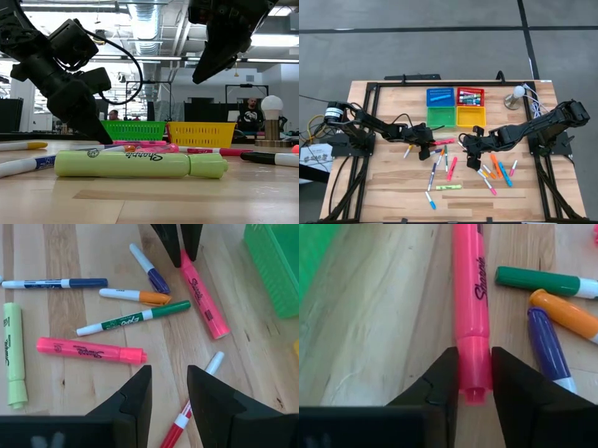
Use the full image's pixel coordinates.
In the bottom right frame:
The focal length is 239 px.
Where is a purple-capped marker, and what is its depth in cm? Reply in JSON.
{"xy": [549, 342], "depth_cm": 11.6}
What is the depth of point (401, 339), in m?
0.121
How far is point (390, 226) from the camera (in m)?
0.150
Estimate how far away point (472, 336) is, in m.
0.107
